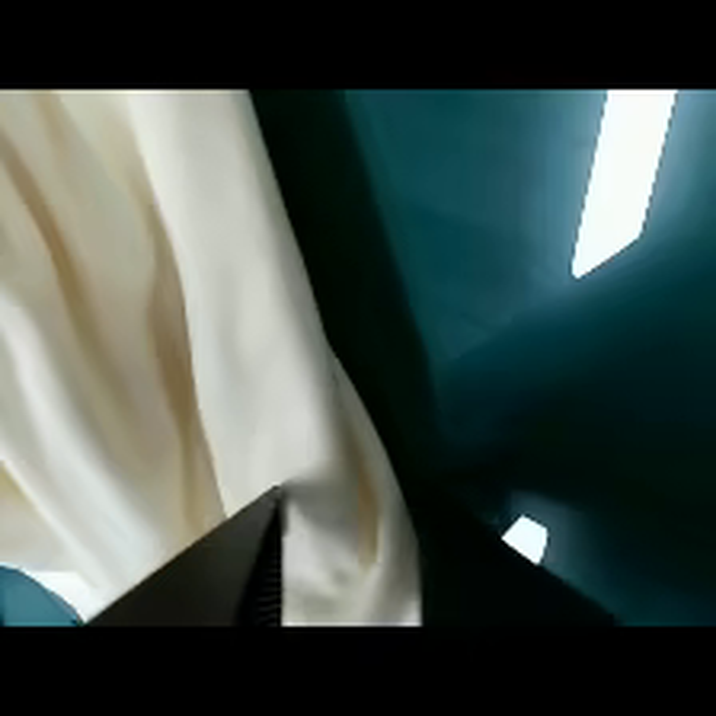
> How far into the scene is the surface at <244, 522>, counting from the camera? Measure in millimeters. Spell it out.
one hundred forty-three millimetres
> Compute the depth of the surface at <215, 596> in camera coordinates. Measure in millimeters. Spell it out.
one hundred twelve millimetres
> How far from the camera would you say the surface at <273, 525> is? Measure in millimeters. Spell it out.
one hundred forty-five millimetres
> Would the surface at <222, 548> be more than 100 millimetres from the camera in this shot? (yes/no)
yes
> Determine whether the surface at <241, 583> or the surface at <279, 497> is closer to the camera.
the surface at <241, 583>
